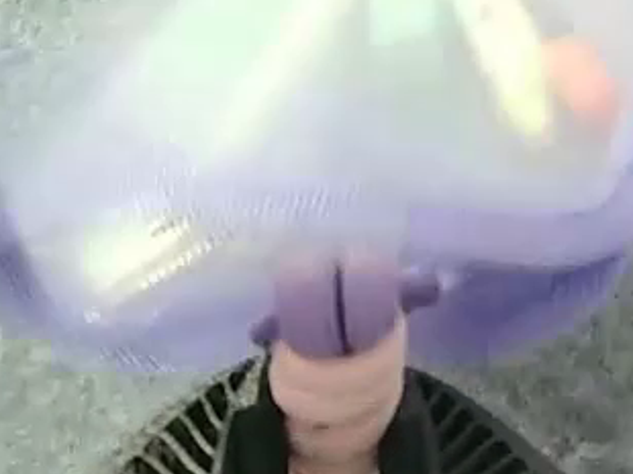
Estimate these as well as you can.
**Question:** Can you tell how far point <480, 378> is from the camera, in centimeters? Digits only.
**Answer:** 22.4

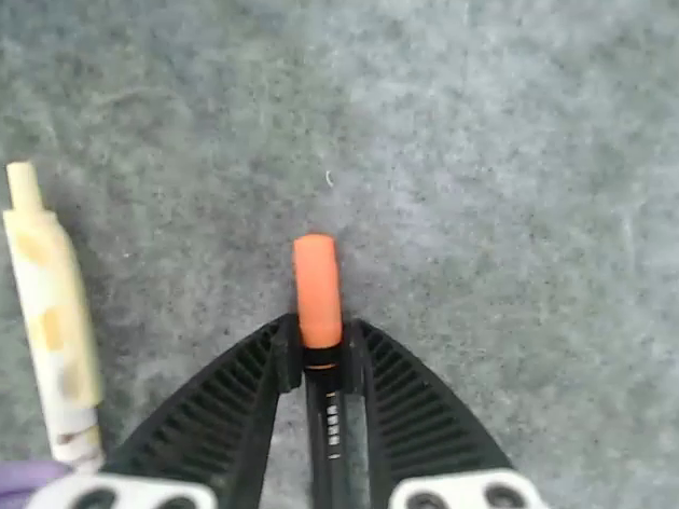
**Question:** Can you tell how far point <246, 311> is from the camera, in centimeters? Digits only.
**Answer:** 12.2

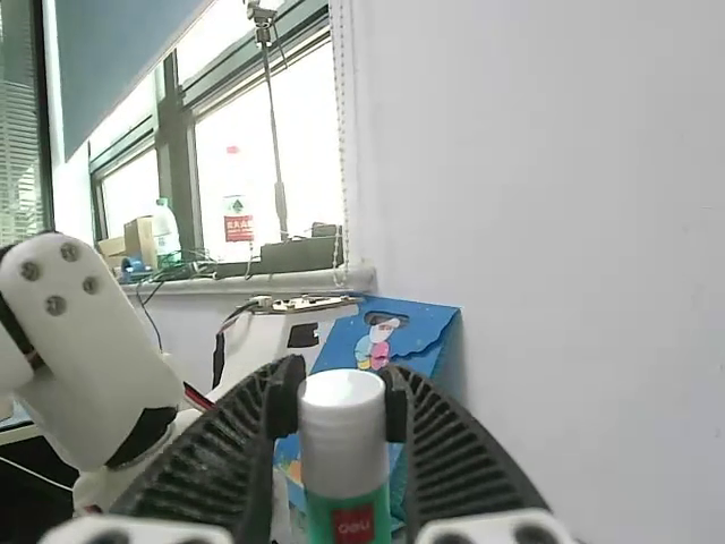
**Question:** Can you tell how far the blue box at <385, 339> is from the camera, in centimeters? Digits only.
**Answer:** 60.4

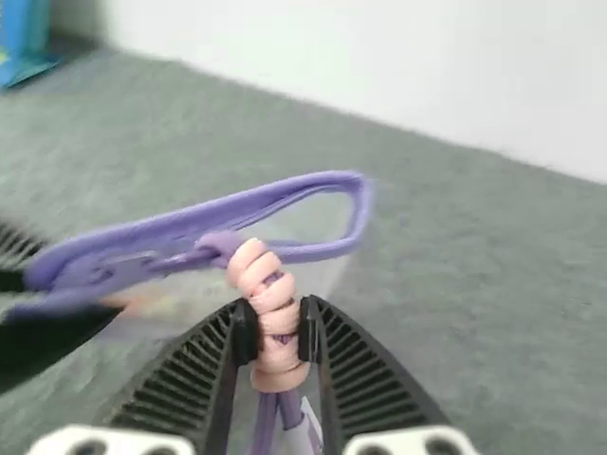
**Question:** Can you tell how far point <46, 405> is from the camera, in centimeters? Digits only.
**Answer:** 28.3

